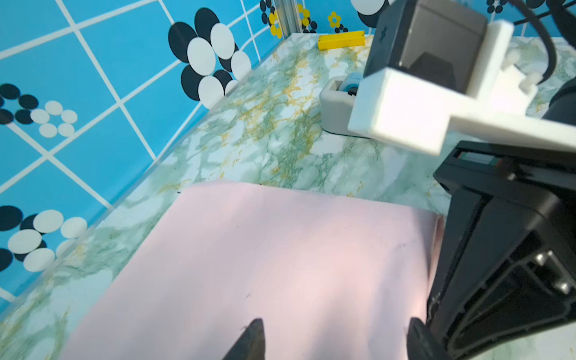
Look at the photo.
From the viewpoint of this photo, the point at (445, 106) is 0.08 m away.
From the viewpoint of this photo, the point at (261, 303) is 0.15 m away.
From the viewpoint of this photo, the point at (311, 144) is 0.35 m away.
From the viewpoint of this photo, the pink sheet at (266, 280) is 0.16 m away.
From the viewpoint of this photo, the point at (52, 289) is 0.31 m away.
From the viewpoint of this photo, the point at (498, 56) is 0.08 m away.
